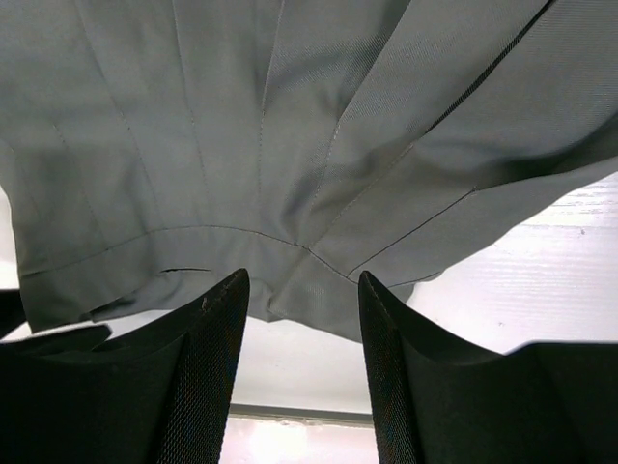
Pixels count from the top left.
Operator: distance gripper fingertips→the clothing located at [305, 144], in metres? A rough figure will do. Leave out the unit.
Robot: 0.11
